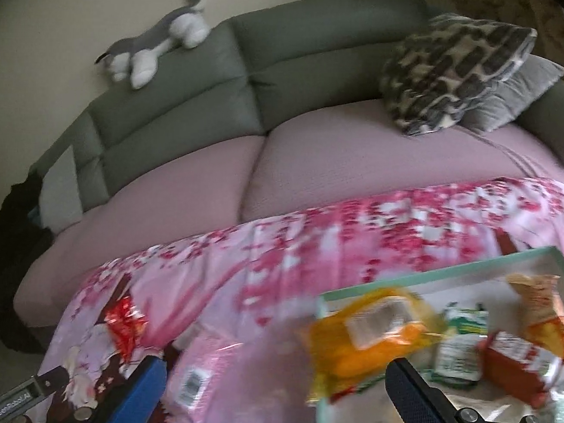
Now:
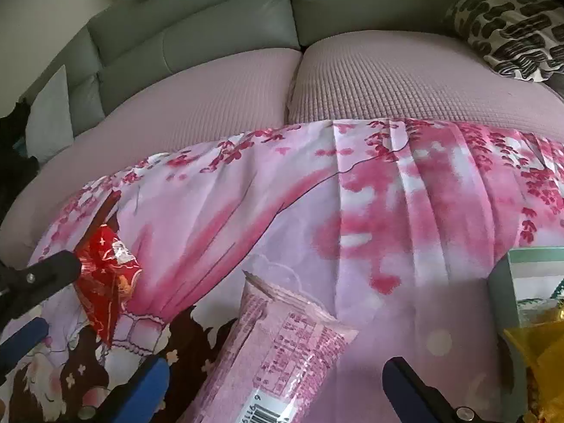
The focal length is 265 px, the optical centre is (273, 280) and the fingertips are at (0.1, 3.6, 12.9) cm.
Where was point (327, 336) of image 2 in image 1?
[226, 344]
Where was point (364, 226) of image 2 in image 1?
[257, 292]
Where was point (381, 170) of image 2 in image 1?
[275, 256]
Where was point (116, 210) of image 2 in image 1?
[130, 286]
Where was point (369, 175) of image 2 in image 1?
[268, 261]
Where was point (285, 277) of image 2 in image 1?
[216, 322]
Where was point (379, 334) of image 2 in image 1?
[257, 345]
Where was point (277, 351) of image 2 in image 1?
[200, 348]
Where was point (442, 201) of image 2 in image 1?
[306, 270]
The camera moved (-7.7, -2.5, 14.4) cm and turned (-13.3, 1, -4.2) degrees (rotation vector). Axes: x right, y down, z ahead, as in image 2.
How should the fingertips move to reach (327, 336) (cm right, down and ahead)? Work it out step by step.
Match in image 1: (226, 344)
Lens distortion: small
Corrected for the turn = (226, 344) rotated by (13.3, -1, 4.2) degrees = (220, 278)
Disparity in x = 220 - 327 = -107 px
Pixels from centre = 220 - 273 = -53 px
Depth = (focal length × move right - pixels from centre × move ahead) / disparity = (265 × (-7.7) - (-53) × 14.4) / (-107) = (-2040.5 - (-763.2)) / (-107) = -1277.3 / (-107) = 11.9 cm
Right of the camera = (x - centre x) × depth / focal length = (327 - 273) × 11.9 / 265 = 2.4 cm
Down from the camera = (y - centre y) × depth / focal length = (336 - 280) × 11.9 / 265 = 2.5 cm
From the fingertips = (right, down, depth) - fingertips = (2.4, 2.5, 11.9) - (0.1, 3.6, 12.9) = (2.3, -1.1, -1.0) cm
Between the fingers? maybe
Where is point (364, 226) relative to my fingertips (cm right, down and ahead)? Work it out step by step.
Match in image 1: (257, 292)
Lens distortion: small
Corrected for the turn = (257, 292) rotated by (13.3, -1, 4.2) degrees = (253, 229)
Disparity in x = 253 - 364 = -111 px
Pixels from centre = 253 - 273 = -20 px
Depth = (focal length × move right - pixels from centre × move ahead) / disparity = (265 × (-7.7) - (-20) × 14.4) / (-111) = (-2040.5 - (-288)) / (-111) = -1752.5 / (-111) = 15.8 cm
Right of the camera ≈ 5.7 cm
Down from the camera ≈ -3.4 cm
From the fingertips = (right, down, depth) - fingertips = (5.7, -3.4, 15.8) - (0.1, 3.6, 12.9) = (5.6, -7.0, 2.9) cm
Between the fingers? no
